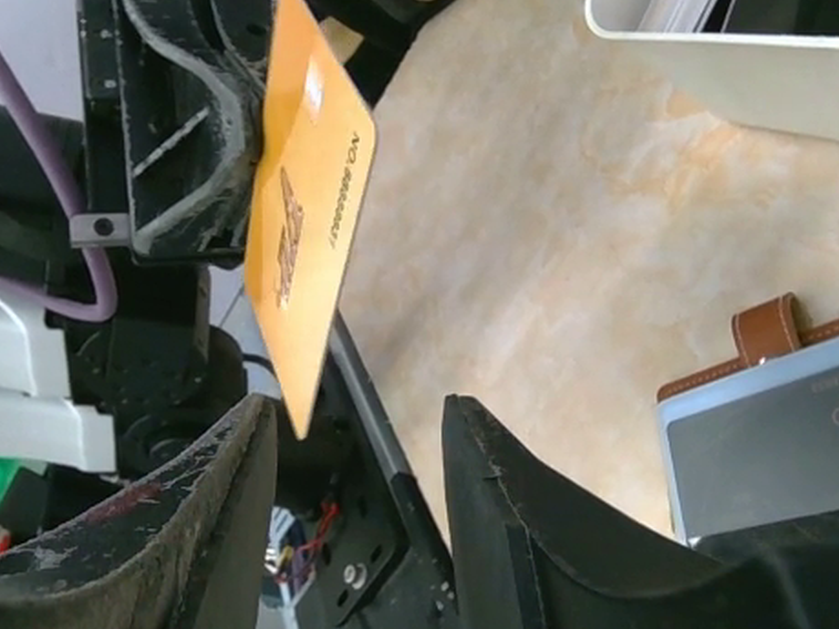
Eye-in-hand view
In Hebrew reading order, which of the brown wallet at pixel column 772, row 332 or the gold card at pixel column 321, row 132 would be read last?
The gold card.
Is it wrong to say the brown wallet at pixel column 772, row 332 isn't to the right of the gold card at pixel column 321, row 132?
Yes.
If this picture were rotated 90 degrees clockwise, which of the brown wallet at pixel column 772, row 332 or the gold card at pixel column 321, row 132 would be further left?
The brown wallet.
Suppose a depth-based mist overlay is applied to the picture. Which of the brown wallet at pixel column 772, row 332 or the gold card at pixel column 321, row 132 would be hidden more by the mist?
The brown wallet.
